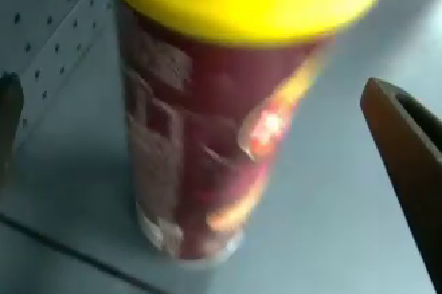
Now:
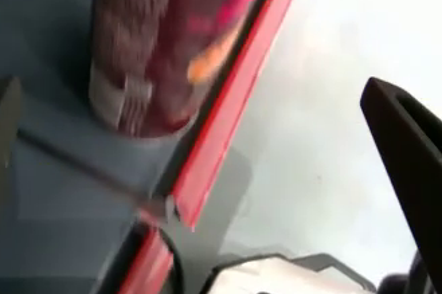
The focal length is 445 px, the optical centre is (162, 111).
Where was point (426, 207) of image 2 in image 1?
on the gripper
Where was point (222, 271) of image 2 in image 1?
out of view
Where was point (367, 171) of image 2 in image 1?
out of view
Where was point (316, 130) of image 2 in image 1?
hidden
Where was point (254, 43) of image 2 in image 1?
out of view
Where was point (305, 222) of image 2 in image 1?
out of view
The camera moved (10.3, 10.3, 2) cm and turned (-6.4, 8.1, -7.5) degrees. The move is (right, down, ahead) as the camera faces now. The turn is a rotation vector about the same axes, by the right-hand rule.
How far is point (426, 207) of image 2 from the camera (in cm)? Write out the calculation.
Match in image 1: it moves with the camera, so can't triangulate
Depth by eye: about 9.9 cm
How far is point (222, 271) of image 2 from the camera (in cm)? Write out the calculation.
Match in image 1: out of view, so can't triangulate
Depth by eye: about 92.5 cm
